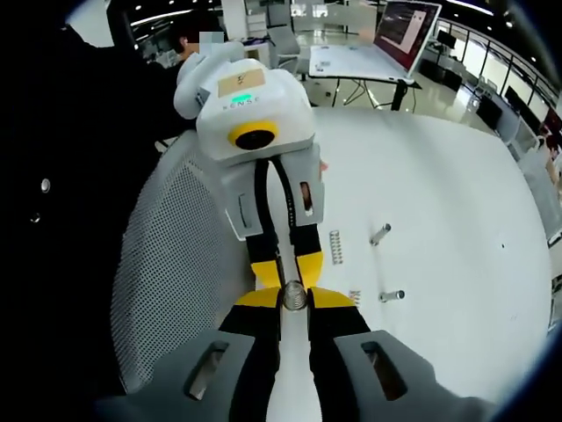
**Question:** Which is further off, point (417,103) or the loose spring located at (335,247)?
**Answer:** point (417,103)

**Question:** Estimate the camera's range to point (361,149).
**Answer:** 38.6cm

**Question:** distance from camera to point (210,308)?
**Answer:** 21.1cm

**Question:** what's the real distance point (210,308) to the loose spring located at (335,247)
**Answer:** 20.6cm

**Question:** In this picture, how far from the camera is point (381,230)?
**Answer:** 23.5cm

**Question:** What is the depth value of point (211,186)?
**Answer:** 26.3cm

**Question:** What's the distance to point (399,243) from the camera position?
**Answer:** 27.1cm

